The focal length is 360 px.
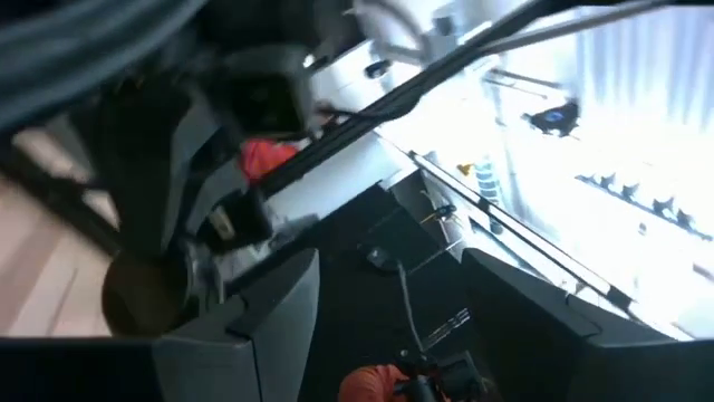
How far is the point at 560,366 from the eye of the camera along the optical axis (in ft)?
0.21

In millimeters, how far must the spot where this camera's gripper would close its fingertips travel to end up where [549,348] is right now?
51

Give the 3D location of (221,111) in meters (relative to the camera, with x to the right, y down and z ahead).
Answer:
(-0.081, -0.055, 0.210)

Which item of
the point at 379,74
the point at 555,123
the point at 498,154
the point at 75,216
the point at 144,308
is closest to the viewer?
the point at 144,308

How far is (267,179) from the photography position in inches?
27.54

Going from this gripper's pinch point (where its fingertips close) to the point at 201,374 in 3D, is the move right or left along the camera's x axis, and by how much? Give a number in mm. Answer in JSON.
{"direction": "left", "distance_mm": 29}

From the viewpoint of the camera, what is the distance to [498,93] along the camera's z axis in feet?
10.57

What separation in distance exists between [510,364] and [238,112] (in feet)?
0.65

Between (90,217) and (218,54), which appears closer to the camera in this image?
(218,54)

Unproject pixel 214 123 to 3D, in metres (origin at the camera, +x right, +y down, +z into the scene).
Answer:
(-0.078, -0.044, 0.195)

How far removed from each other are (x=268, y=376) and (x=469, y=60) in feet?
2.59

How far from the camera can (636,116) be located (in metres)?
1.73

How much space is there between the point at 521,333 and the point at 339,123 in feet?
2.19

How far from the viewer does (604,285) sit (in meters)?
2.29

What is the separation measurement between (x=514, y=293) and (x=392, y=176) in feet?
12.66

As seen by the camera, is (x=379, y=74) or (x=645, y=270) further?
(x=379, y=74)

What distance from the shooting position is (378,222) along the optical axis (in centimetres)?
303.5

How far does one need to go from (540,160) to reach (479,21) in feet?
4.08

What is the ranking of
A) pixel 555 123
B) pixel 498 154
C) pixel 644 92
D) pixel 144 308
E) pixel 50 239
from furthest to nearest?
pixel 498 154 → pixel 555 123 → pixel 644 92 → pixel 50 239 → pixel 144 308

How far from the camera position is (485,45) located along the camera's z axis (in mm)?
741

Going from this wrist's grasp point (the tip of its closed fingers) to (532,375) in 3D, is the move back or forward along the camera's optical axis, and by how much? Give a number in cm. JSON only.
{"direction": "back", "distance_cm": 3.8}

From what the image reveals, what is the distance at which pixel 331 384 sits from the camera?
221.7cm

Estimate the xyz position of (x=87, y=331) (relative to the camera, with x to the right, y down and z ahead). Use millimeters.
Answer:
(-379, 176, 498)

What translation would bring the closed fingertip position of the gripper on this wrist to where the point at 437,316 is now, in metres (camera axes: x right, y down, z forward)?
(0.473, 0.670, 2.112)

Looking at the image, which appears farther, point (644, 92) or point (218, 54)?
point (644, 92)

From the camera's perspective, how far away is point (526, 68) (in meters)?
2.84

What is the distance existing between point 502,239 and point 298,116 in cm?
425.0
